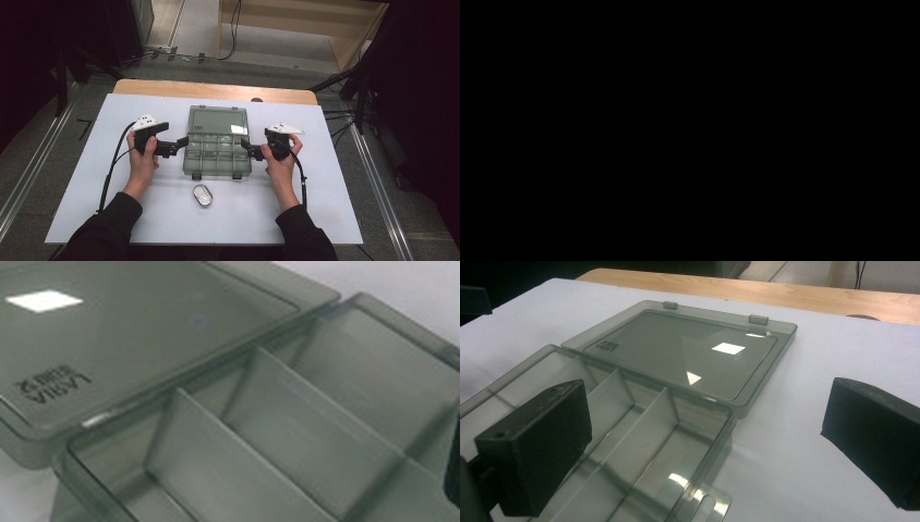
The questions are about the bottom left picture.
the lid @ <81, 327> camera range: 10.1 in
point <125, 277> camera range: 11.9 in
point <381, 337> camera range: 10.3 in
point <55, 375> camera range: 8.9 in
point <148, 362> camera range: 10.1 in
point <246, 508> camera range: 7.0 in
